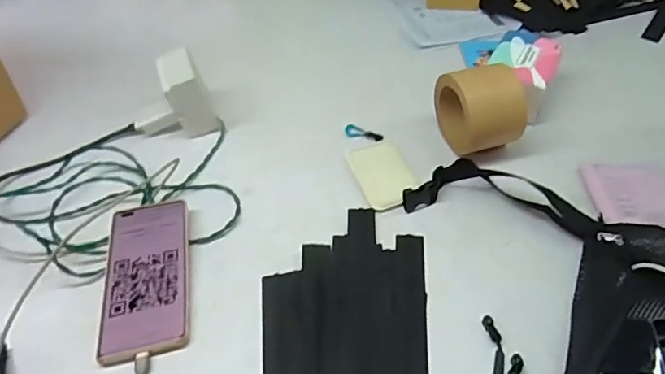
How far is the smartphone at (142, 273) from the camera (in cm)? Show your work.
Edge pixels: (132, 208), (132, 360)
True size parallel to the image plane ≈ 15.3 cm
Apparent size = 360 - 208 = 152 px
Focal length ≈ 500 px
Distance = focal length * true size / apparent size = 500 * 15.3 / 152 = 50.3 cm
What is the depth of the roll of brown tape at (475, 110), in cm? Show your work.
Edge pixels: (434, 110), (528, 110)
True size parallel to the image plane ≈ 12.0 cm
Apparent size = 528 - 434 = 94 px
Distance = focal length * true size / apparent size = 500 * 12.0 / 94 = 63.8 cm
